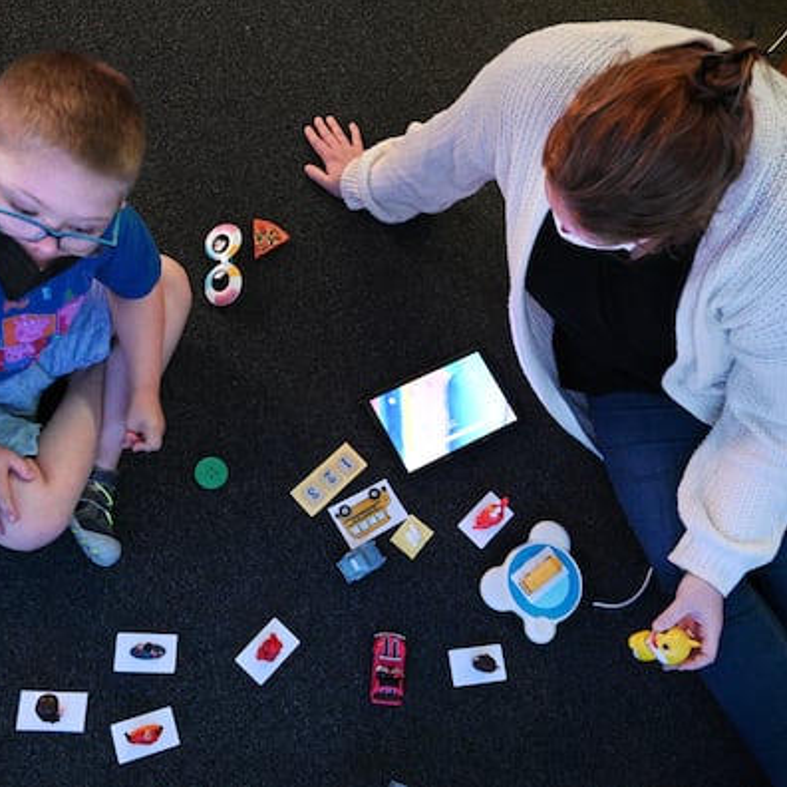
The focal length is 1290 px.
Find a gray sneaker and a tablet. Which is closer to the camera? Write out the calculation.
Gray sneaker: pixel (96, 521), depth ≈ 236.7 cm
Tablet: pixel (442, 410), depth ≈ 262.0 cm
Compare the depths: 236.7 < 262.0
Closer: gray sneaker
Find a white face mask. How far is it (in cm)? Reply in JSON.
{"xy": [589, 243], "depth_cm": 184.6}
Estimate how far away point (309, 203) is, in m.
2.723
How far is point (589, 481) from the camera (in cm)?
264.3
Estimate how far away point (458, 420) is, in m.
2.622
